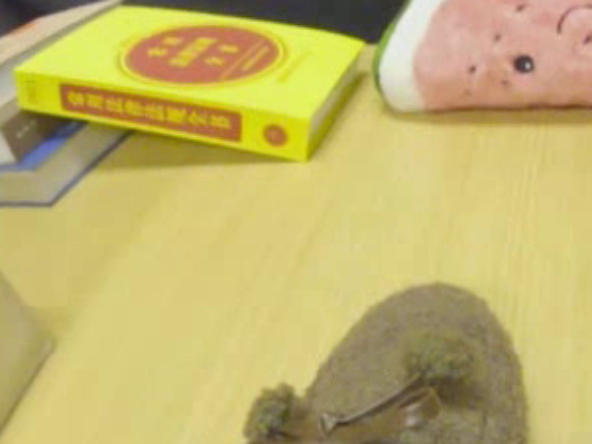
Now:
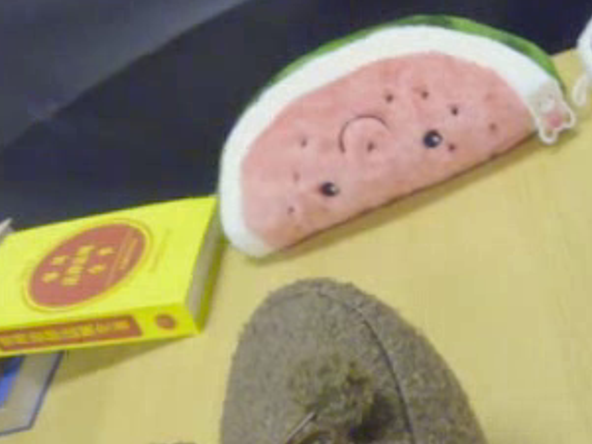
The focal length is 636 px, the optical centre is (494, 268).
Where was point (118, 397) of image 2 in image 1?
[173, 206]
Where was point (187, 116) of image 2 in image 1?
out of view
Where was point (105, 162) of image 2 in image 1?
out of view
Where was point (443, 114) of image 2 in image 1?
out of view
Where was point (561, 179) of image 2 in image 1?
out of view
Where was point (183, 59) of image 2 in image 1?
out of view
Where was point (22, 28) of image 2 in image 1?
out of view
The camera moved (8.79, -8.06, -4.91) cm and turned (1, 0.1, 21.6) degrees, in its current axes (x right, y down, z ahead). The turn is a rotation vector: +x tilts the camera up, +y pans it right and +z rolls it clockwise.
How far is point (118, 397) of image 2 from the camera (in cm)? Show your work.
Same point in image 1: (173, 206)
Lens distortion: too large to triangulate
Depth by eye ≈ 44.8 cm
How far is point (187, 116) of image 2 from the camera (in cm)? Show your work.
Same point in image 1: out of view, so can't triangulate
Depth by eye ≈ 72.3 cm
